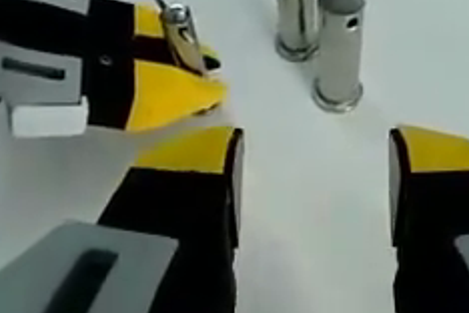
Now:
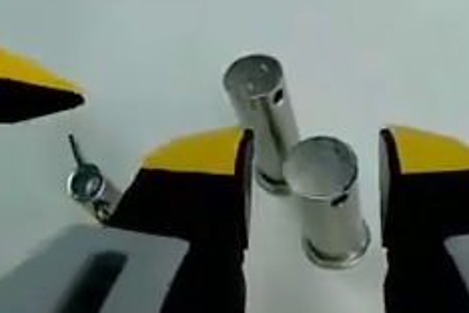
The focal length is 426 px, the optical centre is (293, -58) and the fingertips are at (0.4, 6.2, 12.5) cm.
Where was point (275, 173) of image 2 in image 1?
[295, 44]
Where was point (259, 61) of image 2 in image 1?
out of view
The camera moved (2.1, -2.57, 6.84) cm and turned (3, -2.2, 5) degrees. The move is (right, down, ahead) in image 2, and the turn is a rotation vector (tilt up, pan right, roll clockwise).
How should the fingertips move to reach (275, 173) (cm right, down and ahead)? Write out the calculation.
Match in image 1: (295, 44)
Lens distortion: too large to triangulate
Depth by eye ≈ 15.0 cm
Right of the camera ≈ -0.7 cm
Down from the camera ≈ 9.1 cm
From the fingertips = (right, down, depth) − fingertips = (-0.7, 9.1, 15.0) − (0.4, 6.2, 12.5) = (-1.1, 2.9, 2.5) cm
Between the fingers? no
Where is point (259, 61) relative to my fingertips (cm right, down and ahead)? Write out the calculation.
Match in image 1: out of view, so can't triangulate
Depth by eye ≈ 13.4 cm
Right of the camera = (x − centre x) × depth ÷ focal length = (259 − 293) × 13.4 ÷ 426 = -1.1 cm
Down from the camera = (y − centre y) × depth ÷ focal length = (61 − (-58)) × 13.4 ÷ 426 = 3.7 cm
From the fingertips = (right, down, depth) − fingertips = (-1.1, 3.7, 13.4) − (0.4, 6.2, 12.5) = (-1.5, -2.5, 0.9) cm
Between the fingers? no
